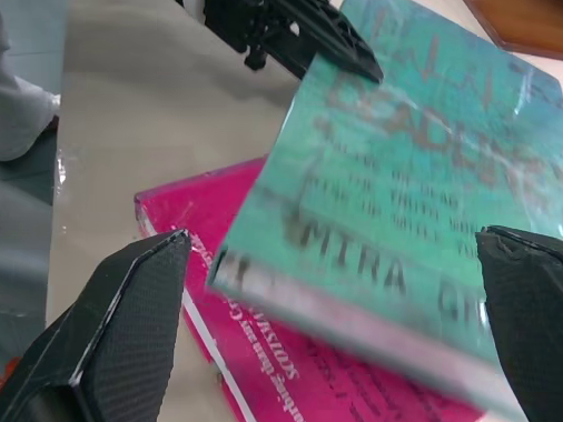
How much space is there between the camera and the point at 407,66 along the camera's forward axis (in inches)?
9.59

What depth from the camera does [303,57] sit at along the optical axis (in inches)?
9.68

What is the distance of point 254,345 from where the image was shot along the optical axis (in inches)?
6.79

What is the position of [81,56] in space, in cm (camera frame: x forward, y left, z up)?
(27.1, 12.5, 9.7)

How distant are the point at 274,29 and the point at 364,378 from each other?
7.27 inches

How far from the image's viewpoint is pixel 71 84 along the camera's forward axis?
0.255 meters

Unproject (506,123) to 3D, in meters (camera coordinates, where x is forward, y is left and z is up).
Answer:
(0.239, -0.127, 0.049)

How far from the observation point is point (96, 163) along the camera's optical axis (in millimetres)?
231

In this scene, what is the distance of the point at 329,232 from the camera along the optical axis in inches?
6.58

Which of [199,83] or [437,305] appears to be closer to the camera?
[437,305]

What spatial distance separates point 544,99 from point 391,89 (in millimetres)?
115

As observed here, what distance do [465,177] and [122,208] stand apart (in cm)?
16.9

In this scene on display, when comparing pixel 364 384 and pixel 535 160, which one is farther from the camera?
pixel 535 160

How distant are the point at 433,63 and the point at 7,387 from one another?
0.255 m

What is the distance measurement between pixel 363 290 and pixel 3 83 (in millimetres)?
933

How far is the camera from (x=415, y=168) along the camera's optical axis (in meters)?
0.197

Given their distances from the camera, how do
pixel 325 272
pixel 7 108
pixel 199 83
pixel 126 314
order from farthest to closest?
pixel 7 108
pixel 199 83
pixel 325 272
pixel 126 314

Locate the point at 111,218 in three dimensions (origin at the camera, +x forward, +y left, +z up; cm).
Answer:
(21.7, 8.3, -0.3)

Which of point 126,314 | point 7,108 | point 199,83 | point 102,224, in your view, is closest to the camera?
point 126,314

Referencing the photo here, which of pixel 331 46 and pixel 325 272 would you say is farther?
pixel 331 46

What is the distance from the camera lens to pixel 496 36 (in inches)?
17.52

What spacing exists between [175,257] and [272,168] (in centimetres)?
8.9

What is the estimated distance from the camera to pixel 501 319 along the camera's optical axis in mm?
88
